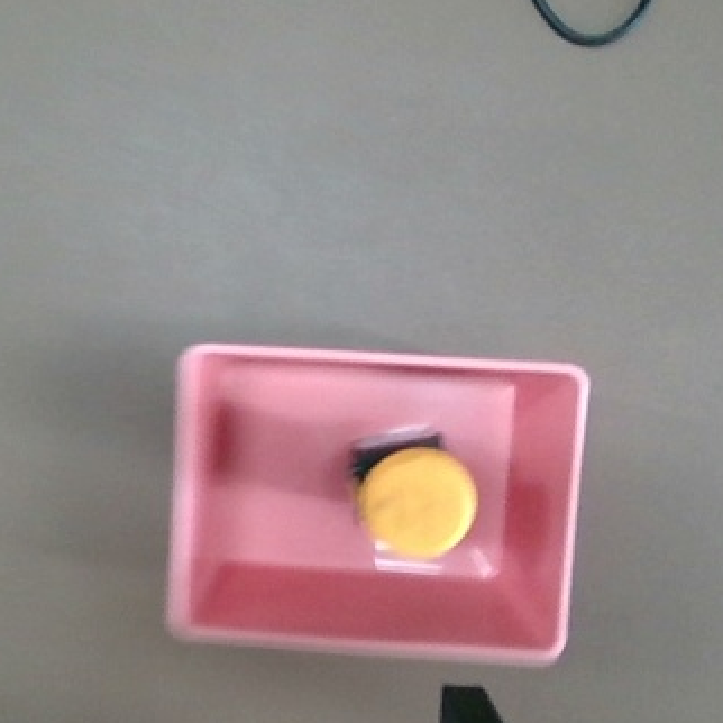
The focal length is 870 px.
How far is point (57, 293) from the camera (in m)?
0.387
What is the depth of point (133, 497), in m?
0.393
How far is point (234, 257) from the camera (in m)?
0.381
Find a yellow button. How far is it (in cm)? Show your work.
Pixel: (416, 497)
Edges: (369, 473), (467, 529)
Span in pixels = sqrt((467 - 369)**2 + (529 - 473)**2) = 113 px
Physical span ~ 3.9 cm
Distance from the camera = focal length * physical span / span in pixels = 870 * 3.9 / 113 = 30.0 cm
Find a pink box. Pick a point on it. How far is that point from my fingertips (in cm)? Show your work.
Where the fingertips would meet: pixel (193, 706), depth ~ 16.4 cm
Pink box: pixel (277, 566), depth ~ 38.9 cm
Ahead = object depth - fingertip depth = 38.9 - 16.4 = 22.5 cm
Right of the fingertips ~ 2.3 cm
Down from the fingertips ~ 1.9 cm
Straight-line distance = sqrt(ahead**2 + right**2 + down**2) = sqrt(22.5**2 + 2.3**2 + 1.9**2) = 22.7 cm
